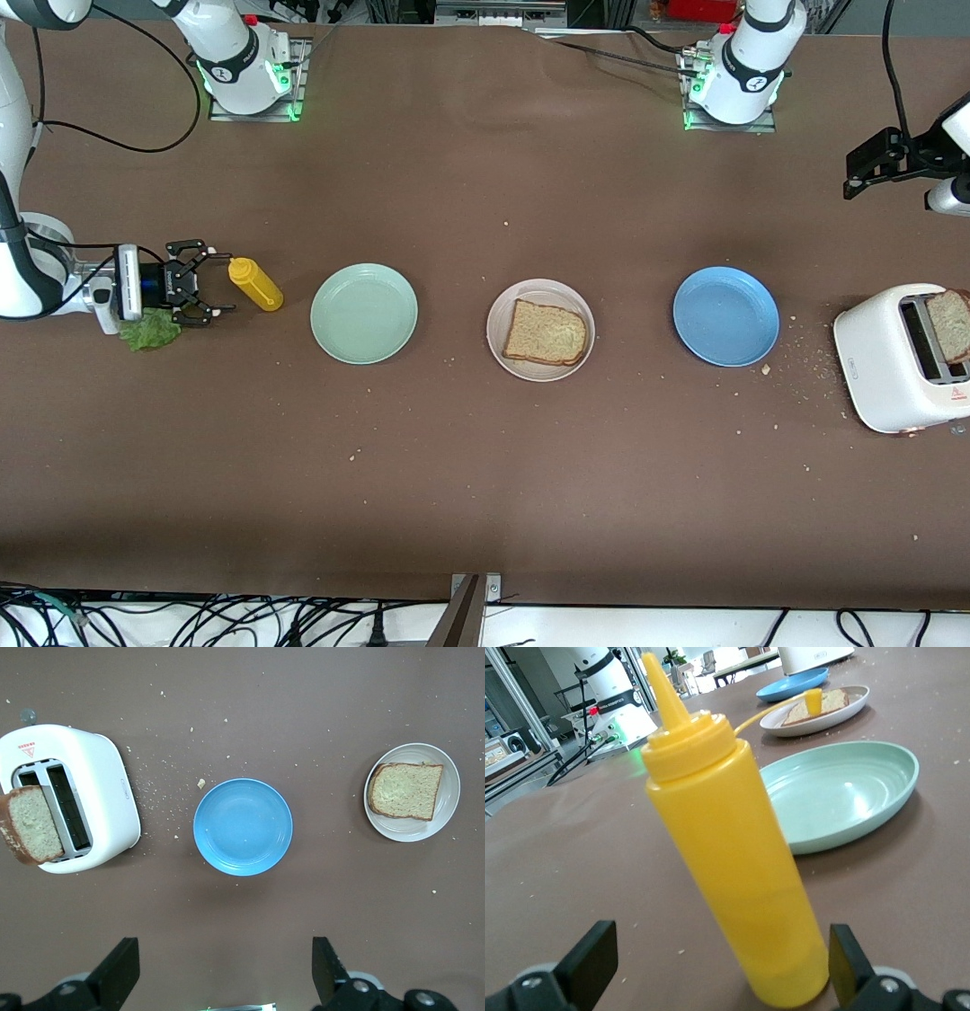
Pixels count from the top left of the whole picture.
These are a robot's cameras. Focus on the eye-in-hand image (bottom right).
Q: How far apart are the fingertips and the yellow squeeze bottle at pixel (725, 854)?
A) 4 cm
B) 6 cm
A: A
